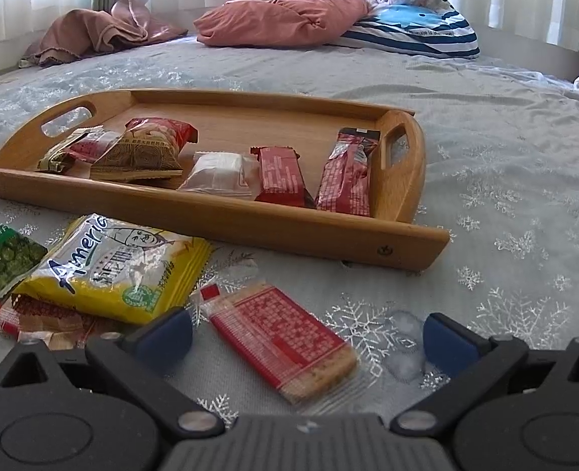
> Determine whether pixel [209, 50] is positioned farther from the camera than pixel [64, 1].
No.
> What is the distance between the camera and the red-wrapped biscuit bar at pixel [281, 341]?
The range from the camera to the red-wrapped biscuit bar at pixel [281, 341] is 14.4 centimeters.
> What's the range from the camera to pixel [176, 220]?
The range from the camera to pixel [176, 220] is 21.0 centimeters.
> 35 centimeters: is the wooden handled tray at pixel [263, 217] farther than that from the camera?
No.
